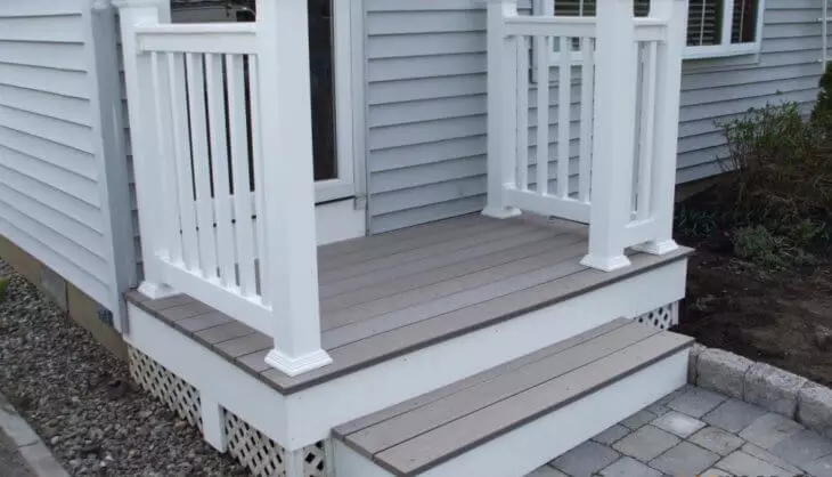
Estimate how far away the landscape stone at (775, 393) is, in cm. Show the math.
Edges: (744, 378), (797, 397)
True size ≈ 20.6 cm
Size in pixels = √((797 − 744)² + (397 − 378)²) = 56 px
Focal length ≈ 850 px
Distance from the camera = focal length × true size / size in pixels = 850 × 20.6 / 56 = 312.7 cm
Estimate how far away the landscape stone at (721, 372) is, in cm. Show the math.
Edges: (695, 360), (744, 376)
True size ≈ 19.7 cm
Size in pixels = √((744 − 695)² + (376 − 360)²) = 52 px
Distance from the camera = focal length × true size / size in pixels = 850 × 19.7 / 52 = 322.0 cm
